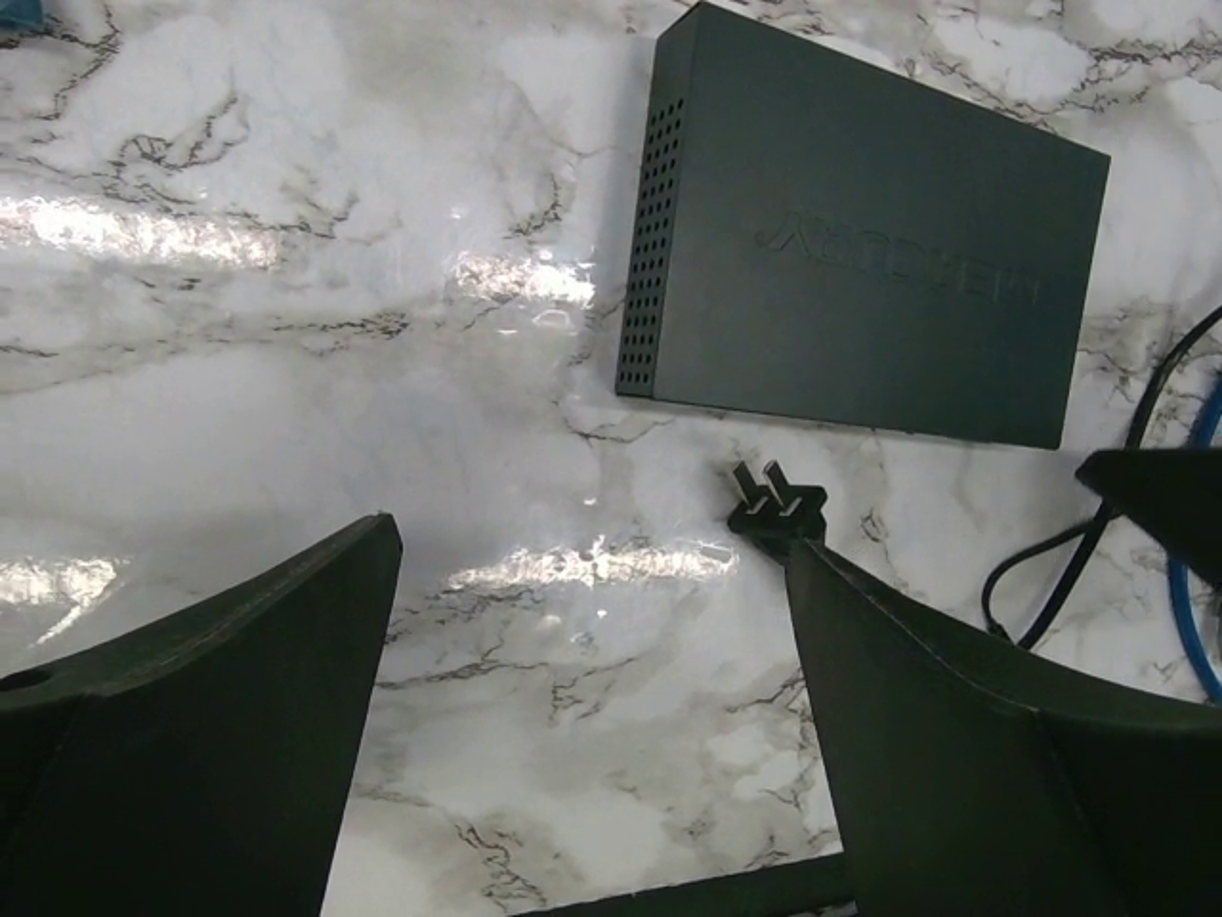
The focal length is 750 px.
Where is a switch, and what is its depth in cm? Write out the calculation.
Pixel: (860, 287)
Edge pixels: (837, 423), (887, 71)
Apparent span = sqrt((887 - 837)^2 + (423 - 71)^2) = 356 px
Actual span ≈ 9.8 cm
Depth = focal length * actual span / apparent span = 750 * 9.8 / 356 = 20.6 cm
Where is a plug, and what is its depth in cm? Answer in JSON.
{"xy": [770, 507], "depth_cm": 22.4}
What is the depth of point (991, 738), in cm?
6.9
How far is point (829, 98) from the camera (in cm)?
19.8
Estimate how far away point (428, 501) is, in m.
0.197
